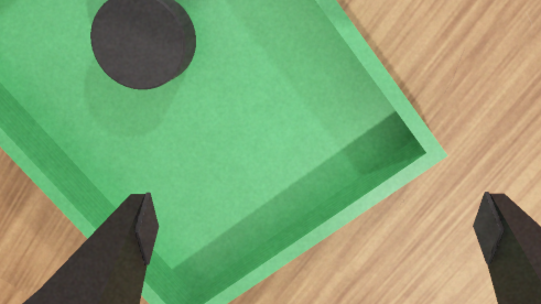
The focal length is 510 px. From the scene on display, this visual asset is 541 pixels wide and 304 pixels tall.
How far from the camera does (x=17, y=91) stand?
264 millimetres

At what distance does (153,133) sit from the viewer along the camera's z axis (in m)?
0.264

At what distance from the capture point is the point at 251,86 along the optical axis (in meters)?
0.252

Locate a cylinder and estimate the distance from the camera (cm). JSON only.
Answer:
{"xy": [142, 39], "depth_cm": 22.8}

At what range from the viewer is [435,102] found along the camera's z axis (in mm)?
249

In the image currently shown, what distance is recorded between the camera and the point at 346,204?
0.242 m

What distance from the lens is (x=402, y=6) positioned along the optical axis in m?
0.237

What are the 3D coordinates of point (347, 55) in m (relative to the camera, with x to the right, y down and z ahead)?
(0.037, -0.046, 0.243)

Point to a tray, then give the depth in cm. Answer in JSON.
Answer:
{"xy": [201, 139], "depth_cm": 26.3}

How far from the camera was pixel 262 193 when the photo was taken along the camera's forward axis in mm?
268

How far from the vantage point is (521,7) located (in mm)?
232

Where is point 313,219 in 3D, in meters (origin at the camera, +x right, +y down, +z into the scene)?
(0.021, 0.034, 0.255)
